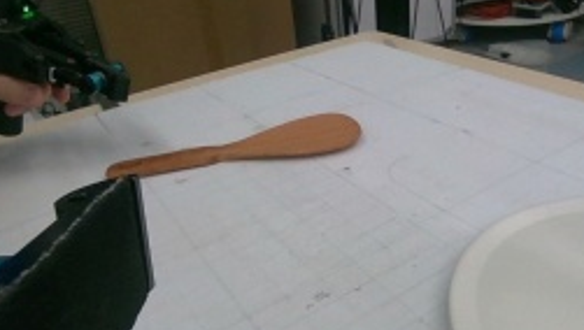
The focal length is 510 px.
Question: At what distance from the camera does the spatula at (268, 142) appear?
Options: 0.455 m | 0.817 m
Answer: 0.455 m

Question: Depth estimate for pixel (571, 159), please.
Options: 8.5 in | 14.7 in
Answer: 14.7 in

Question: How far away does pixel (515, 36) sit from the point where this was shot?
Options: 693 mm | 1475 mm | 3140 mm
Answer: 3140 mm

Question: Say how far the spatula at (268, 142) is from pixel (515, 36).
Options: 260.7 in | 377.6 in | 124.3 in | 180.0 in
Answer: 124.3 in

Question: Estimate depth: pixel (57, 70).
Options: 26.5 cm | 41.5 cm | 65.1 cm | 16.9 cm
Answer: 41.5 cm

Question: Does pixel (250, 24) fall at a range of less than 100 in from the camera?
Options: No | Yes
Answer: Yes

